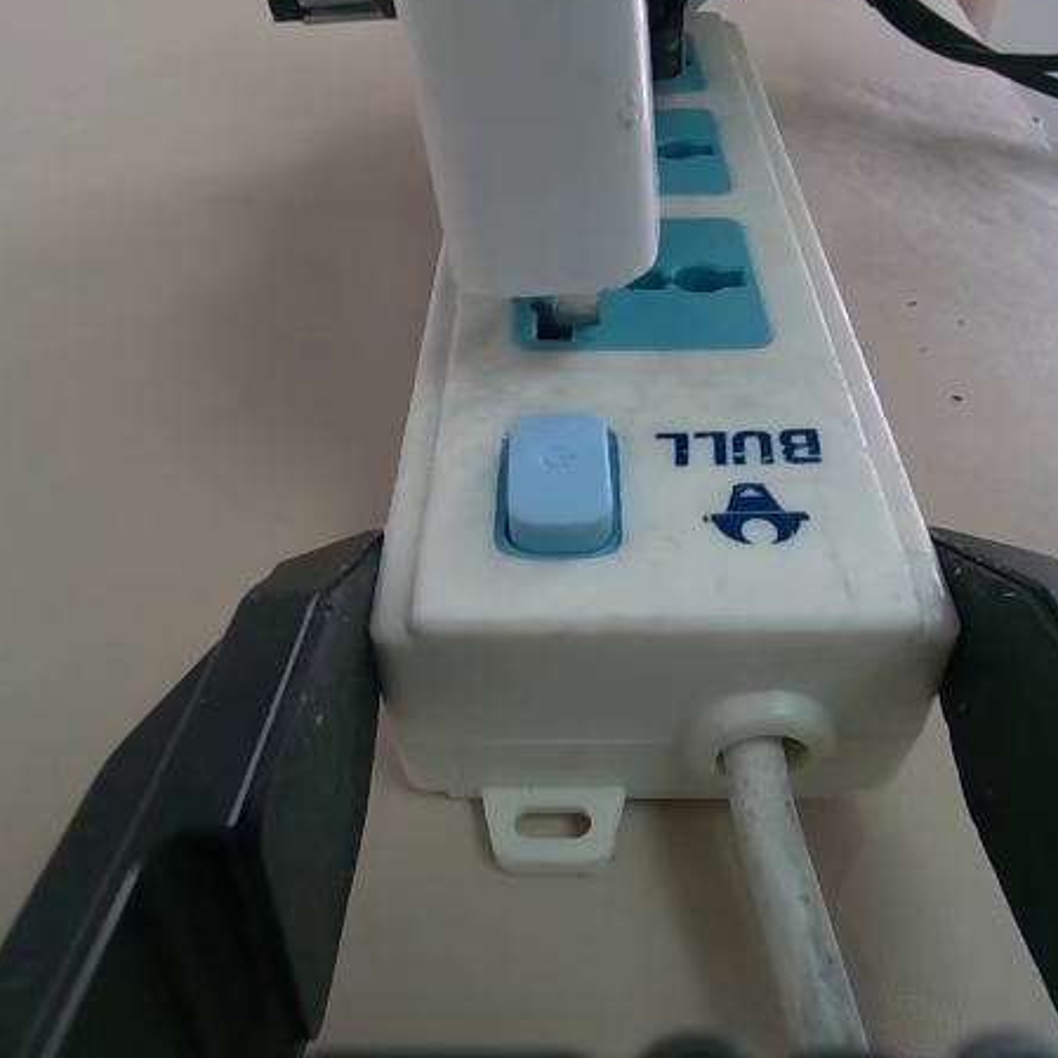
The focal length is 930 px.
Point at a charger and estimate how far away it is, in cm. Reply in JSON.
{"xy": [524, 90], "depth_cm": 8.4}
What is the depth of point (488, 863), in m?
0.102
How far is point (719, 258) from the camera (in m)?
0.127
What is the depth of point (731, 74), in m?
0.175
